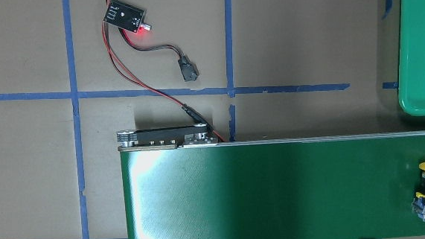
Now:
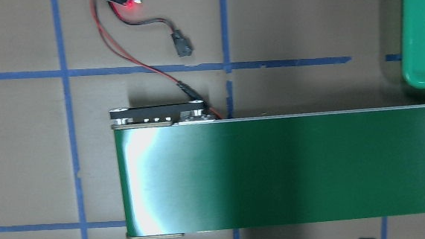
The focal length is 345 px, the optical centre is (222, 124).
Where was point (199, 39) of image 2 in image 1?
[204, 65]
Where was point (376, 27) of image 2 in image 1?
[374, 57]
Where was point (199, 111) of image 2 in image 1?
[203, 134]
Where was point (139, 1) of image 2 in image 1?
[149, 29]
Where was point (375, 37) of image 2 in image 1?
[372, 66]
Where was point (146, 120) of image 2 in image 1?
[151, 143]
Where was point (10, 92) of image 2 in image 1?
[21, 112]
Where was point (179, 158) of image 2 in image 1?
[183, 179]
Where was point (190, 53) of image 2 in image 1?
[195, 78]
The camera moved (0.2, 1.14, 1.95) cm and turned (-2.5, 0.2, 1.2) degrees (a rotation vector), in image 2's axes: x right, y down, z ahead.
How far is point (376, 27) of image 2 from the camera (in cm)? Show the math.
Match in image 1: (374, 57)
Lens distortion: small
With the camera's turn undone = (374, 57) rotated by (2.5, -0.2, -1.2) degrees = (372, 38)
Parallax in y = 38 - 27 = 11 px
Pixels from centre = 38 - 124 = -86 px
Depth = (focal length * move down - pixels from centre * move ahead) / parallax = (345 * 1.14 - (-86) * 1.95) / 11 = (393.3 - (-167.7)) / 11 = 561 / 11 = 51.0 cm
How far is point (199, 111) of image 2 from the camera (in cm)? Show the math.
Match in image 1: (203, 134)
Lens distortion: small
With the camera's turn undone = (203, 134) rotated by (2.5, -0.2, -1.2) degrees = (202, 119)
Parallax in y = 119 - 111 = 8 px, too small to triangulate
Estimated depth ≈ 47.7 cm
